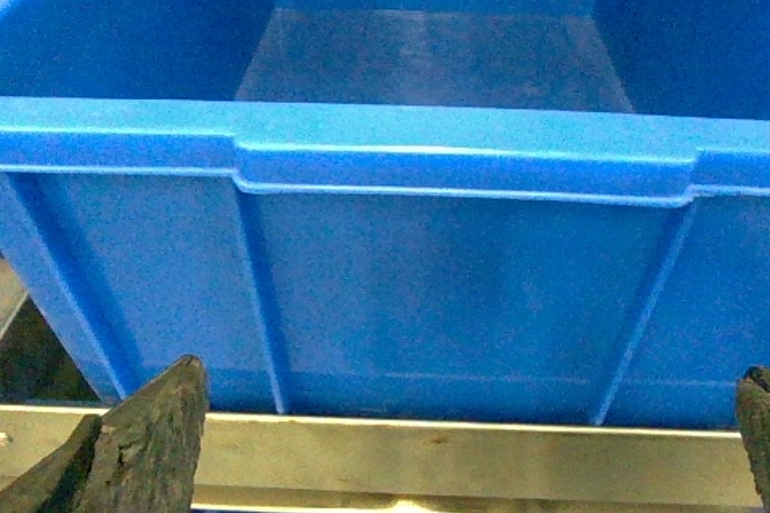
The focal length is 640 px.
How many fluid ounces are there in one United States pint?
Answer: 16 fluid ounces
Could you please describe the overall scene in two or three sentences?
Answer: A large blue plastic container with a thick rim and ribbed sides fills most of the view, and its visible interior appears empty. A metallic bar runs across the scene below it. Dark, rough-textured gripper fingers are partly visible at the lower left and right edges.
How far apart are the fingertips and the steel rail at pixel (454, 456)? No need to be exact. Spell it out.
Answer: one hundred seventy-six millimetres
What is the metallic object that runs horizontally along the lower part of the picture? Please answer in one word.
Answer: Rail
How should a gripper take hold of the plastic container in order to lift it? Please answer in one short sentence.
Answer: It should grasp the container firmly by its protruding rim and keep it level.
